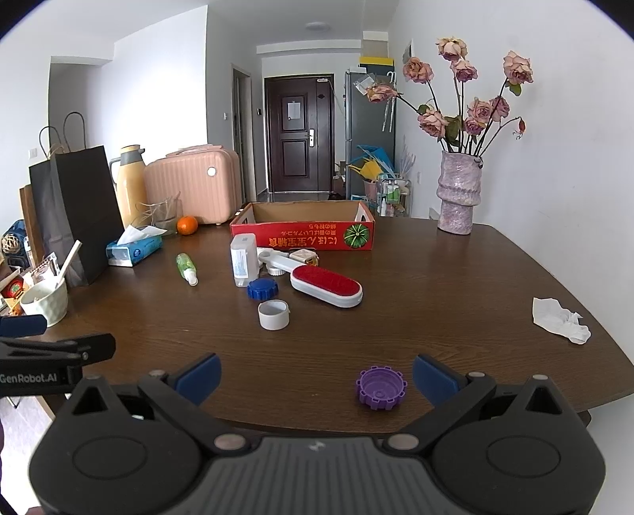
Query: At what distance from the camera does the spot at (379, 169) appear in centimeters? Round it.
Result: 269
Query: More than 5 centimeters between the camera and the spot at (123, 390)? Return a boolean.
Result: True
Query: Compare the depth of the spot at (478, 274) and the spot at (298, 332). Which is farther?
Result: spot at (478, 274)
